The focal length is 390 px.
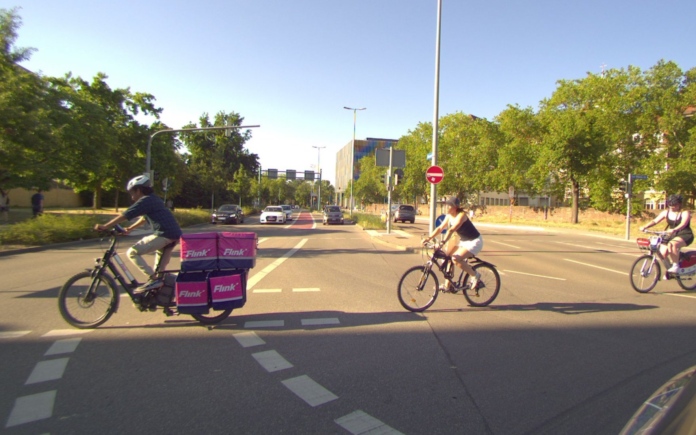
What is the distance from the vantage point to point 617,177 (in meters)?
47.2

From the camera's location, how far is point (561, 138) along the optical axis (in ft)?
111

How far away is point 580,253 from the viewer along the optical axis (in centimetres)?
1278

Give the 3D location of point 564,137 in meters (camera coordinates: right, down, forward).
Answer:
(18.50, -6.57, 33.60)

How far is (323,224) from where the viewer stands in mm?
28727

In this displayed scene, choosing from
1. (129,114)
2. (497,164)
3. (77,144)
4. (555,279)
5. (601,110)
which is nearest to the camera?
(555,279)

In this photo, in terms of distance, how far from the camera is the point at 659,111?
43487 mm

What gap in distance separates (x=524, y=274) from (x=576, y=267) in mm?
2056

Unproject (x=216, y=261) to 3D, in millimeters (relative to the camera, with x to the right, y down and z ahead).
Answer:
(-1639, 528, 4848)

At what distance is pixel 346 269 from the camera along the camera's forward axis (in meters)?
9.03

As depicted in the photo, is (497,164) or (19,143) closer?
(19,143)

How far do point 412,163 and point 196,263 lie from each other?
6875 cm

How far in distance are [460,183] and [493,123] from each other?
13.5m

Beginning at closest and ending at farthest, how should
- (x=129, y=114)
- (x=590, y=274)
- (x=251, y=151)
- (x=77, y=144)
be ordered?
(x=590, y=274) → (x=77, y=144) → (x=129, y=114) → (x=251, y=151)

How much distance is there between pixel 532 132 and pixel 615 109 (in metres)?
16.1

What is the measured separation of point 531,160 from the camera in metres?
53.6

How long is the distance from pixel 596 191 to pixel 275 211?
1749 inches

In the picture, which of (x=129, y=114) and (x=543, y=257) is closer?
(x=543, y=257)

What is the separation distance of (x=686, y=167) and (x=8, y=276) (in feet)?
170

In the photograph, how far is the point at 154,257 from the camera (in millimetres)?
4814

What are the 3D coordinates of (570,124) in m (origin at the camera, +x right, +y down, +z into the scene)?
(18.71, -7.52, 33.00)

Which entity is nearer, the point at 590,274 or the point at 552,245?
the point at 590,274

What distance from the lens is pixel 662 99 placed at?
139 ft
